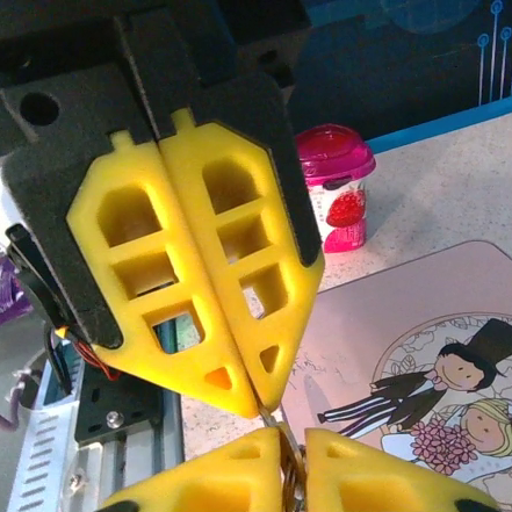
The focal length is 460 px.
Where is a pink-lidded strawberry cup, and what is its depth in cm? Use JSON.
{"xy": [338, 161], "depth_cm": 41.3}
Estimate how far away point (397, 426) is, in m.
0.222
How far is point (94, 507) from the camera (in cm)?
31.2
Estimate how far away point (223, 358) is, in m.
0.094
